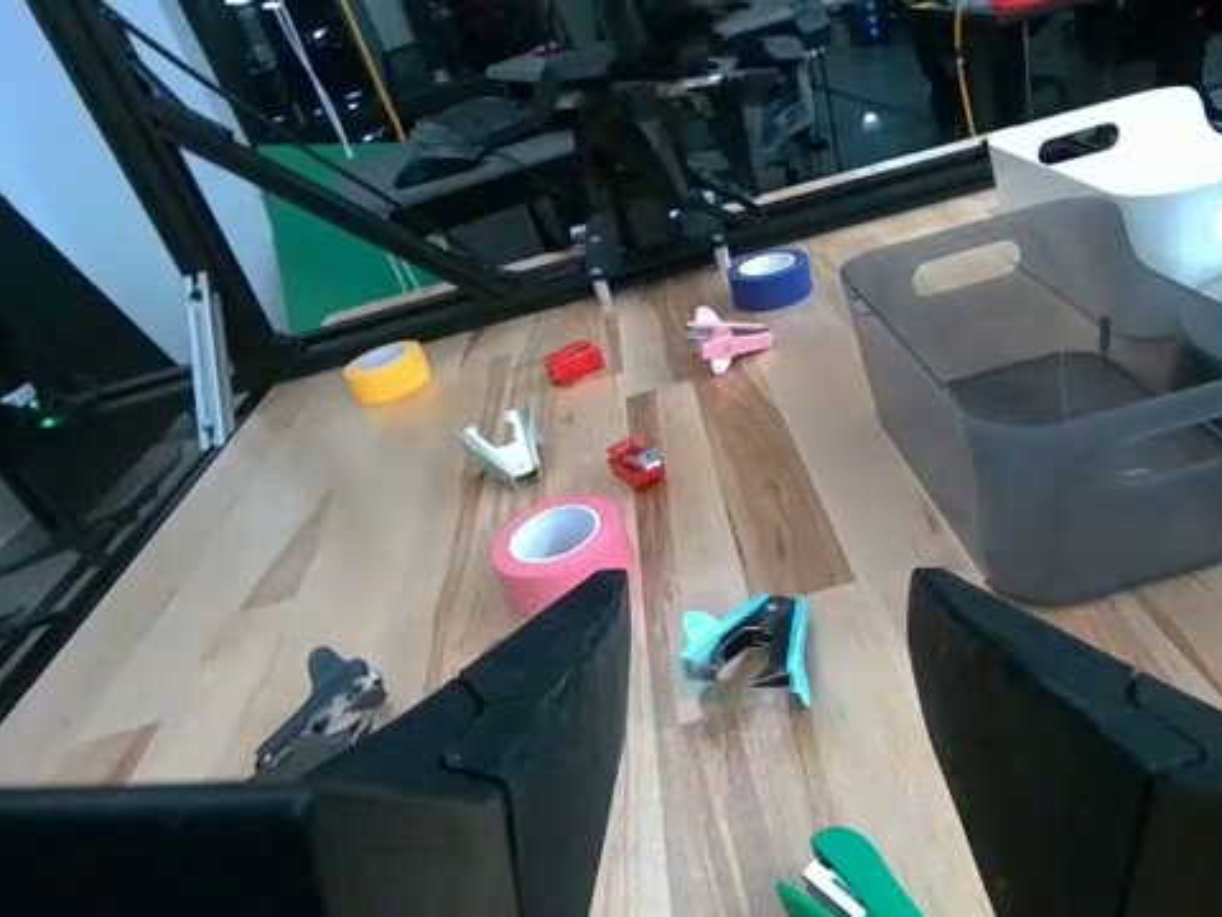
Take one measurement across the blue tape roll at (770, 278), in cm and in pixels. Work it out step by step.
True size ≈ 6.0 cm
Edge pixels: (729, 280), (810, 280)
Apparent size = 810 − 729 = 81 px
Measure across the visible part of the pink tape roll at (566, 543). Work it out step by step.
True size ≈ 6.0 cm
Edge pixels: (497, 574), (626, 525)
Apparent size = √((626 − 497)² + (574 − 525)²) = 138 px
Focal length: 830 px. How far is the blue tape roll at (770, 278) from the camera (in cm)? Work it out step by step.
Distance = focal length × true size / apparent size = 830 × 6.0 / 81 = 61.5 cm
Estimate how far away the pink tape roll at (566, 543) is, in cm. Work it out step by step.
Distance = focal length × true size / apparent size = 830 × 6.0 / 138 = 36.1 cm
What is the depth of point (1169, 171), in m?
0.548
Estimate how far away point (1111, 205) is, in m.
0.400
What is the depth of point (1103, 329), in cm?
42.7
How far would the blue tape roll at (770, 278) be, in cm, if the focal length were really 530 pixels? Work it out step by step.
Distance = focal length × true size / apparent size = 530 × 6.0 / 81 = 39.3 cm
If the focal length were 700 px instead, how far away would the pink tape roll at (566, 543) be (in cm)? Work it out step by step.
Distance = focal length × true size / apparent size = 700 × 6.0 / 138 = 30.4 cm
